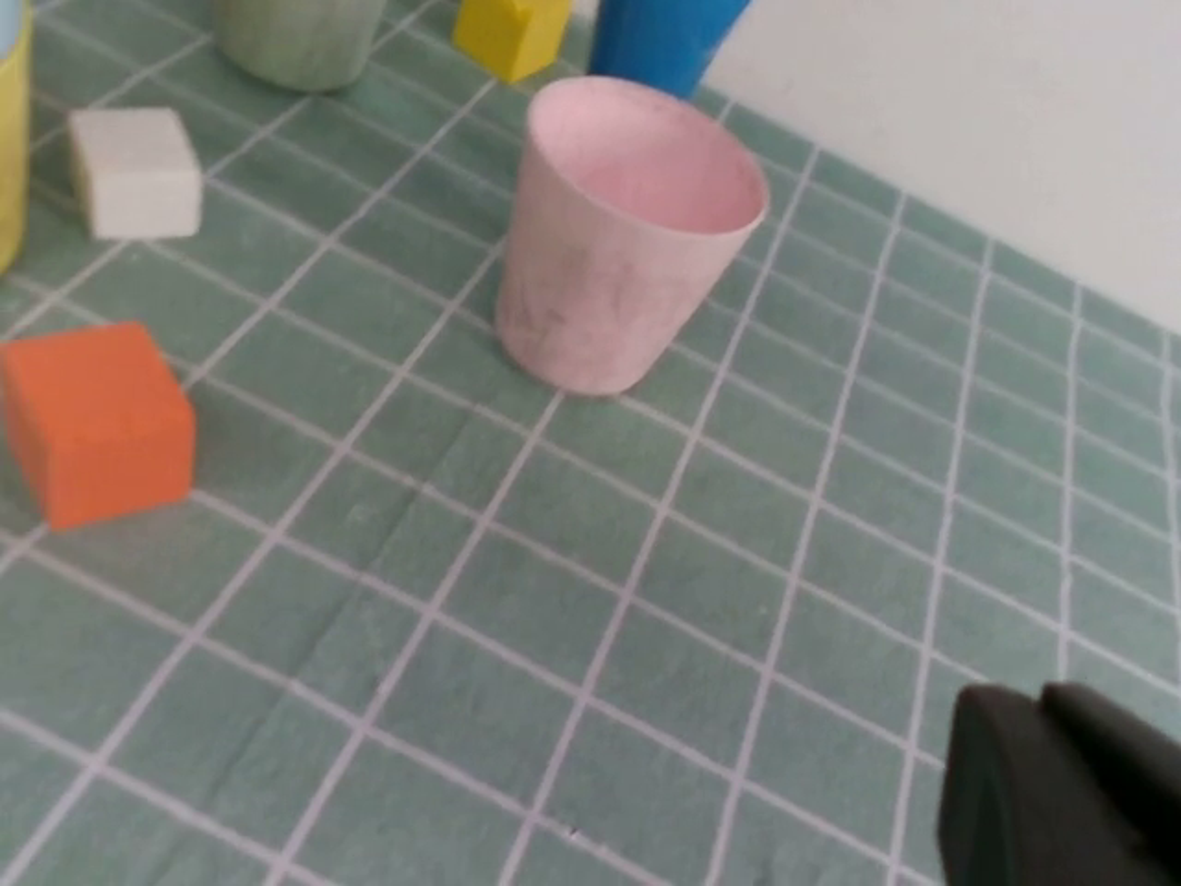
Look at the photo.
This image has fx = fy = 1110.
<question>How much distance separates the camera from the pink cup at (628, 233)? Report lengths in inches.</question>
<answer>I'd say 12.6 inches.</answer>
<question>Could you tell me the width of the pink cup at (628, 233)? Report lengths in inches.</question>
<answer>2.8 inches wide.</answer>
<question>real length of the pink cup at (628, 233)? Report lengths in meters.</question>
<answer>It's 0.102 meters long.</answer>
